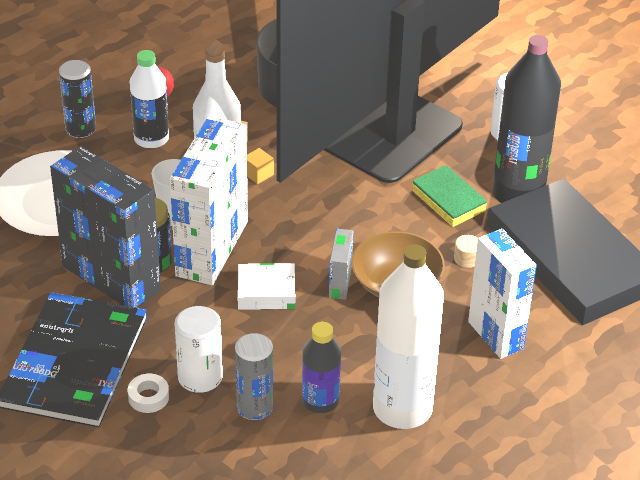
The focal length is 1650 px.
Of the monitor at (362, 73) and the bottle at (407, 342), which lies nearer to the camera?
the bottle
What depth does the camera see the cube at (259, 166) at?
approx. 9.0 ft
How far is point (552, 218) from where the picture was taken?
approx. 8.7 ft
I want to know how far point (551, 181) is from the camera.
approx. 9.1 ft
